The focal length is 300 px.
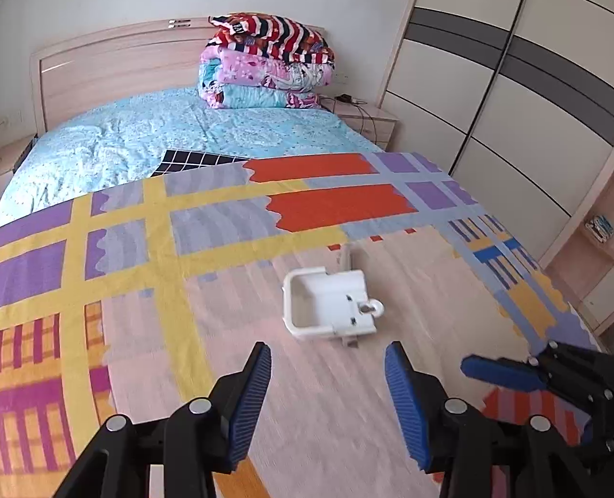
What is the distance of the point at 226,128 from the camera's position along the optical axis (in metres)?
1.042

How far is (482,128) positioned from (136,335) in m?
1.865

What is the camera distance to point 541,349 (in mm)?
222

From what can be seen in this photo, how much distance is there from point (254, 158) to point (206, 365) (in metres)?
0.820

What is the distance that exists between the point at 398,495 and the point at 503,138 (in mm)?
1778

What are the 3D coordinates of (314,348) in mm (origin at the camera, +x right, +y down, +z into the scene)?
(4, 67, 191)

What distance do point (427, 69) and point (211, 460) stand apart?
7.158 ft

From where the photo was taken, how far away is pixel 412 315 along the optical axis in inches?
8.95

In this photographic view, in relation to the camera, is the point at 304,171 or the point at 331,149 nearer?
the point at 304,171

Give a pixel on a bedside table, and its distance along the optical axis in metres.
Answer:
(369, 116), 1.715 metres

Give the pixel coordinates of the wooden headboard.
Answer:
(113, 68)

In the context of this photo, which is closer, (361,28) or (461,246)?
(461,246)

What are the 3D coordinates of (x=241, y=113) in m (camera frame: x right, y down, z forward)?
(-0.296, -0.608, 1.196)

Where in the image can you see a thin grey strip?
[345, 258]

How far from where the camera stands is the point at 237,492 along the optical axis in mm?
116

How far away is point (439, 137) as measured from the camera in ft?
5.572

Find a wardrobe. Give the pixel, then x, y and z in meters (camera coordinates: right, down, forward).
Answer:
[513, 83], at (1.116, -0.974, 1.156)

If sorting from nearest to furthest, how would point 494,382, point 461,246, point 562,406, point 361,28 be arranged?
1. point 494,382
2. point 562,406
3. point 461,246
4. point 361,28

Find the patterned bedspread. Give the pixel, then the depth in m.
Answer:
(128, 323), 0.173 m

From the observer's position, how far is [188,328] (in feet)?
0.599

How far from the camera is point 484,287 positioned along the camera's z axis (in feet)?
0.887

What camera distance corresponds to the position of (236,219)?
26.6cm
